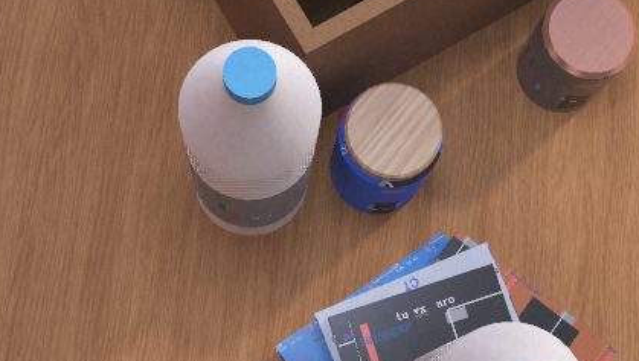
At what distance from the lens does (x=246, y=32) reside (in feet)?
3.206

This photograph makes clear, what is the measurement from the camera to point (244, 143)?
2.457 ft

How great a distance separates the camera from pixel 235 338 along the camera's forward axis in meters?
0.984

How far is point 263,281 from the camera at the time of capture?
99.4cm

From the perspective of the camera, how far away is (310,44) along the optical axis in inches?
31.66
